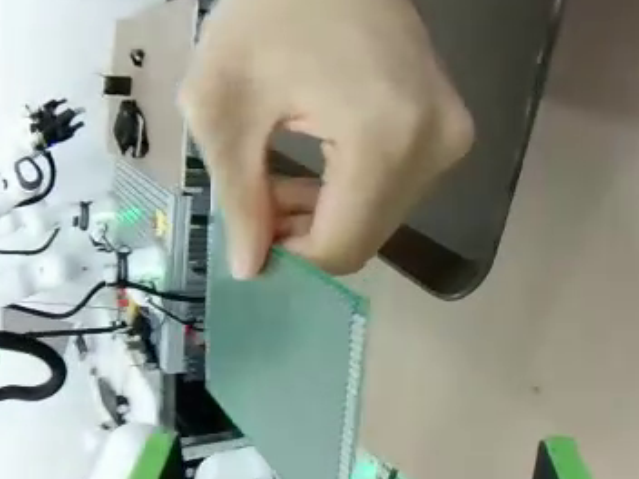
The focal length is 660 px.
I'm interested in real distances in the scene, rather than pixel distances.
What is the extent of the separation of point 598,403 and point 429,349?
220mm

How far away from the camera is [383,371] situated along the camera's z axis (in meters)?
0.739

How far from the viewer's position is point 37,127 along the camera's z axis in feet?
6.123

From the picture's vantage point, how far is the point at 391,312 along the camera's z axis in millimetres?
723

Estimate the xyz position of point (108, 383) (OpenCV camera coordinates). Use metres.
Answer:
(-0.894, 0.598, 2.583)

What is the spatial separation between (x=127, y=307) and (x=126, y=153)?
549mm

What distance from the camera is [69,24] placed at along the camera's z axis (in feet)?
9.445

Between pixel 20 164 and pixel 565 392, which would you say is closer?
pixel 565 392

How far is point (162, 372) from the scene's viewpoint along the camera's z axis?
2.126 metres

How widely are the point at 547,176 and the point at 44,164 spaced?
5.691 ft

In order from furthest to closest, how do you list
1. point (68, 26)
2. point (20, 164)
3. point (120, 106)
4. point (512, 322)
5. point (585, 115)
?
1. point (68, 26)
2. point (120, 106)
3. point (20, 164)
4. point (512, 322)
5. point (585, 115)

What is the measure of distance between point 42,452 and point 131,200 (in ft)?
5.717

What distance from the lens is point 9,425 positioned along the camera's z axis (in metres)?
3.076

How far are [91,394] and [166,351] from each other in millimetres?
1193

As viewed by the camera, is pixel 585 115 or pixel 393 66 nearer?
pixel 393 66

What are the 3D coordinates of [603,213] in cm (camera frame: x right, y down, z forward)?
(22.1, -2.2, 47.2)

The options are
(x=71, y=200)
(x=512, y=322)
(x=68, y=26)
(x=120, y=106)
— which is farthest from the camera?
(x=68, y=26)

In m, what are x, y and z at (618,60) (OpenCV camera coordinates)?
(0.231, -0.142, 0.455)

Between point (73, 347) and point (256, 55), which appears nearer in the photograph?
point (256, 55)

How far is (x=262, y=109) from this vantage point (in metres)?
0.200

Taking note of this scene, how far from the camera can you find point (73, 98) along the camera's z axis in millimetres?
2985

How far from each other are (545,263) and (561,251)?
22 mm

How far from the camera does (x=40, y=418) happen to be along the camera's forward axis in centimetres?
315.3
